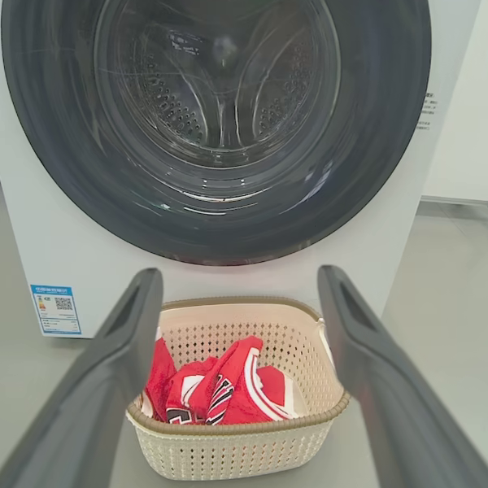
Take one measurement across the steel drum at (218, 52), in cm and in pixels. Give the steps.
True size ≈ 29.9 cm
Endpoints: (97, 63), (336, 43)
Size in pixels = √((336 − 97)² + (63 − 43)²) = 240 px
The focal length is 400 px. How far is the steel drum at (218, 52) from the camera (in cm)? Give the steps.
Depth = focal length × true size ÷ size in pixels = 400 × 29.9 ÷ 240 = 49.8 cm
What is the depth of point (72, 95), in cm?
50.8
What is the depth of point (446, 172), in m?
1.198
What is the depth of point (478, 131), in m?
1.141
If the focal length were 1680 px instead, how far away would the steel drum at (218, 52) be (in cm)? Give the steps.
Depth = focal length × true size ÷ size in pixels = 1680 × 29.9 ÷ 240 = 209.3 cm
